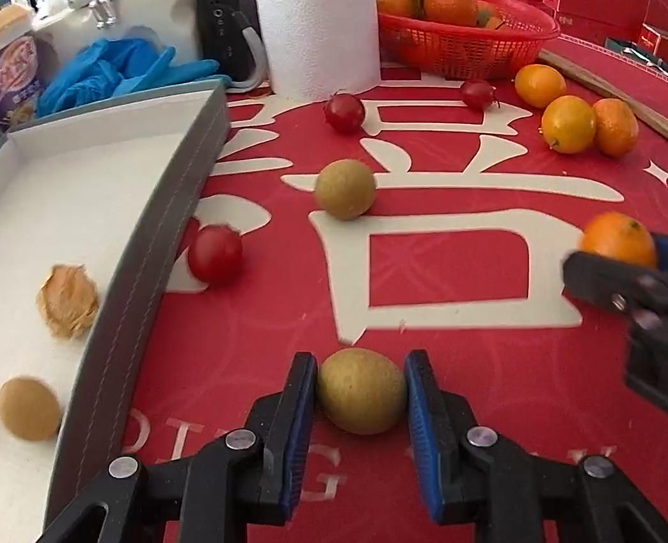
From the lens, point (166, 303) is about 0.15 metres away.
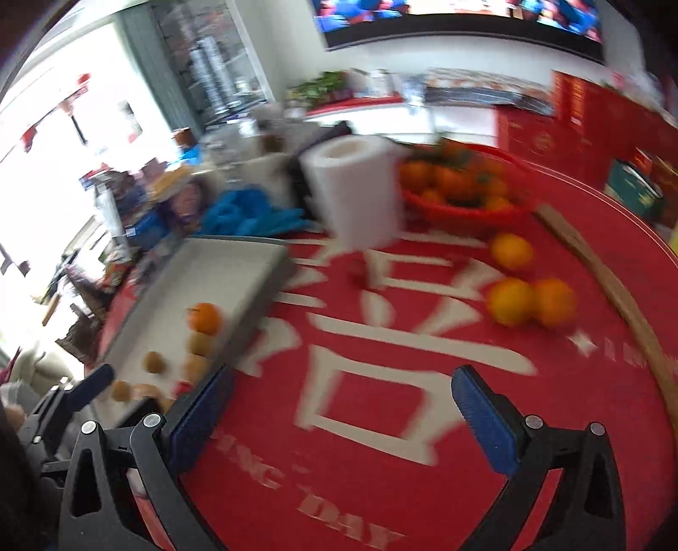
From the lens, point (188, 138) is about 1.65 metres away.
